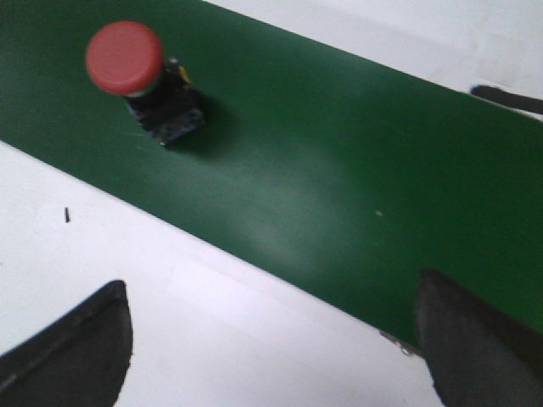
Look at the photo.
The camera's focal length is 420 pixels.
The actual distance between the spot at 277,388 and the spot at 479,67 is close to 28.7cm.
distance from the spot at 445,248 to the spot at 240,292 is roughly 15.0cm
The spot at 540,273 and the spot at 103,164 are 26.6cm apart.
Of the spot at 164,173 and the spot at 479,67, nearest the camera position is the spot at 164,173.
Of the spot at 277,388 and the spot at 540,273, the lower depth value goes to the spot at 540,273.
